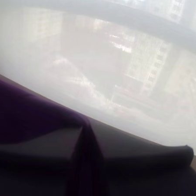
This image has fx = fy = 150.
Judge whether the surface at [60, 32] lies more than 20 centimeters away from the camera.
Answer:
yes
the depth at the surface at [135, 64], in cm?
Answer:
around 41.7 centimeters
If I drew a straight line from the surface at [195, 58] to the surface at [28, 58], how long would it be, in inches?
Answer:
around 23.5 inches
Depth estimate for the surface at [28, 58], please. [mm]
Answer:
around 551 millimeters
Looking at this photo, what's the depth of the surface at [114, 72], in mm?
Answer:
around 454 millimeters
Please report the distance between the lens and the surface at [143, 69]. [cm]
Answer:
around 41.5 centimeters
